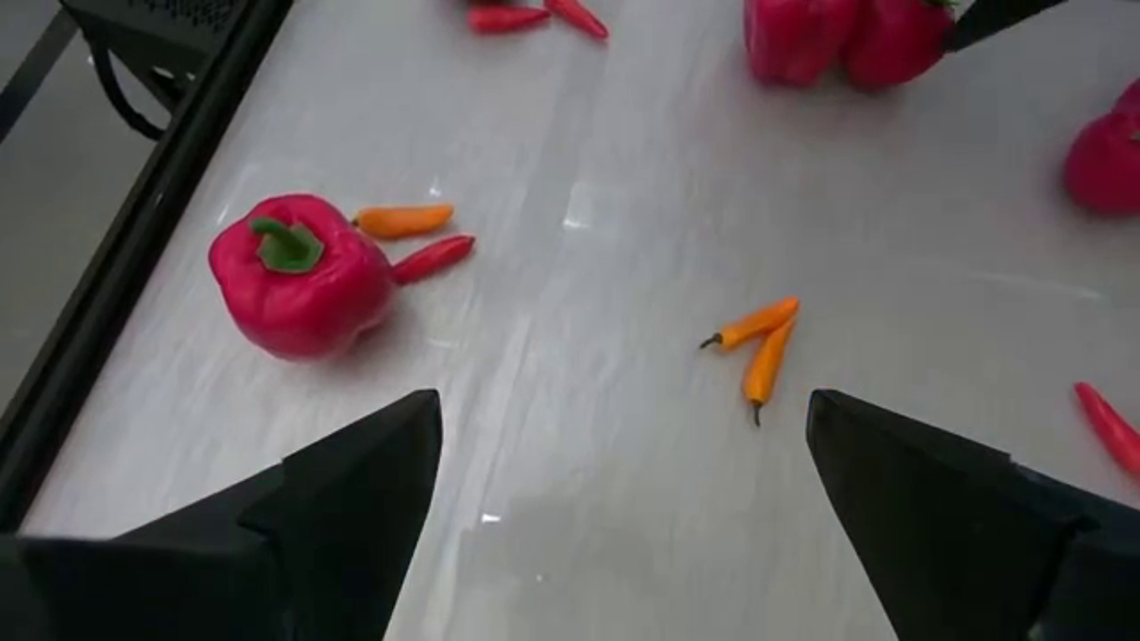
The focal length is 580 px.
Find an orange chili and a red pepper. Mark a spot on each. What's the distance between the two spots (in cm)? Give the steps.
Orange chili: pixel (405, 221), depth ≈ 33.7 cm
Red pepper: pixel (300, 276), depth ≈ 25.5 cm
Offset in the image plane ≈ 4.5 cm
Depth offset = 33.7 − 25.5 = 8.2 cm
Distance = √(offset in the image plane² + depth offset²) = √(4.5² + 8.2²) = 9.4 cm
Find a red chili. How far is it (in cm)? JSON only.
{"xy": [433, 259], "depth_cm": 33.1}
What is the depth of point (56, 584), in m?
0.036
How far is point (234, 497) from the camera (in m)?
0.066
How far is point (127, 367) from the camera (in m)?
0.311
